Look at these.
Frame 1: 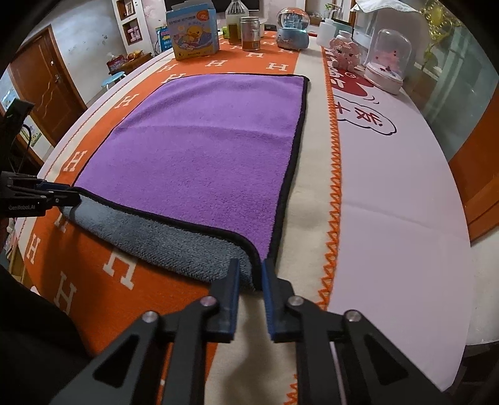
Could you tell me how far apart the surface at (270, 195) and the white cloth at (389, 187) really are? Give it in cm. 14
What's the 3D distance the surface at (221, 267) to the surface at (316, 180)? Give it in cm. 12
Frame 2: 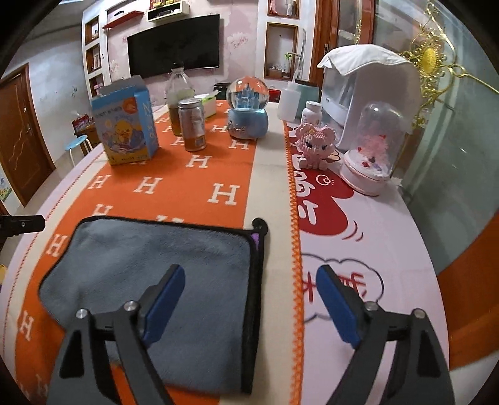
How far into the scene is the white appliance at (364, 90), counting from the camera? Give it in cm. 29
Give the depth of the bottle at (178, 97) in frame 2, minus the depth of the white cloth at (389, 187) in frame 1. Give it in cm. 21
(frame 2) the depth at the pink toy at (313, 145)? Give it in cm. 33
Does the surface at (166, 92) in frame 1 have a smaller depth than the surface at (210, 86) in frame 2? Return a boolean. true
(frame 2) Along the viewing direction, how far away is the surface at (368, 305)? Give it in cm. 7
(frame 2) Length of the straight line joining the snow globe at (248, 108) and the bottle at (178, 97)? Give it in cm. 18
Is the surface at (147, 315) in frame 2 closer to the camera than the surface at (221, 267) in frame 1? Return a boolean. true
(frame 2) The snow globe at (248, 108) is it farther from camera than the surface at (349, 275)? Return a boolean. true
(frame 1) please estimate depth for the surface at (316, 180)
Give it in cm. 18
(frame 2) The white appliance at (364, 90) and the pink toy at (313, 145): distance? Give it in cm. 18
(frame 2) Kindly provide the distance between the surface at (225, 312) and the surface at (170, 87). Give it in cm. 49
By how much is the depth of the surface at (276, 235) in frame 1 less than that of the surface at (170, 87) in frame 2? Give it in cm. 22
